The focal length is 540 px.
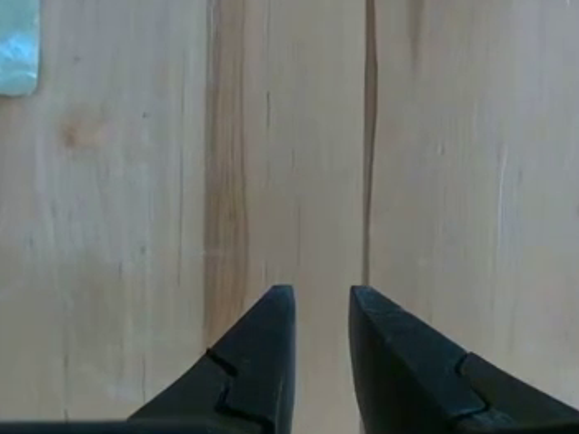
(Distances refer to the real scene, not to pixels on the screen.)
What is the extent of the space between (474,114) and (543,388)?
0.082m

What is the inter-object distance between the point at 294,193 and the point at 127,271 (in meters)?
0.048

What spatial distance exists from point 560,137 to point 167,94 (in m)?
0.112

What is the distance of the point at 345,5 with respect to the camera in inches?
5.82

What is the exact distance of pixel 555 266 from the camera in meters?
0.156

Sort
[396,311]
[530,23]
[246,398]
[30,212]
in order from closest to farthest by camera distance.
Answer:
[246,398], [396,311], [30,212], [530,23]

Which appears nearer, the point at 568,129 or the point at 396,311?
the point at 396,311

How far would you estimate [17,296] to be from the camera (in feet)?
0.443

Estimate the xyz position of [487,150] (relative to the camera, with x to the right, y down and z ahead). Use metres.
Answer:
(0.056, -0.019, 0.154)

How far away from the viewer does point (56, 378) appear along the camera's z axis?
0.136 metres

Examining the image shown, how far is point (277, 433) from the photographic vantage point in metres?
0.064

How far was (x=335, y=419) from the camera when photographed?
14.7 cm

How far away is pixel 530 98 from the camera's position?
15.6 cm

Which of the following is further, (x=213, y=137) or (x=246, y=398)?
(x=213, y=137)

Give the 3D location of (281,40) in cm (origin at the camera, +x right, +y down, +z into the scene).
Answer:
(-0.2, -4.7, 14.5)

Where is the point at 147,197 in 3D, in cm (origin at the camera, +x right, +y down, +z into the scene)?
(-3.7, -0.5, 14.0)

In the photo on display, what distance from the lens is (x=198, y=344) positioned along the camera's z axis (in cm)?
14.2

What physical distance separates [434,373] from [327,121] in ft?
0.295

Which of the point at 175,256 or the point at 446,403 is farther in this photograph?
the point at 175,256

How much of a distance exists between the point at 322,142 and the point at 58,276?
7.7 centimetres

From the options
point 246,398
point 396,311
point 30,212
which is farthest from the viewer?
point 30,212

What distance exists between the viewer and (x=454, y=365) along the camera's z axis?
2.86 inches

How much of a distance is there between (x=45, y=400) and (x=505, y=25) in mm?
162
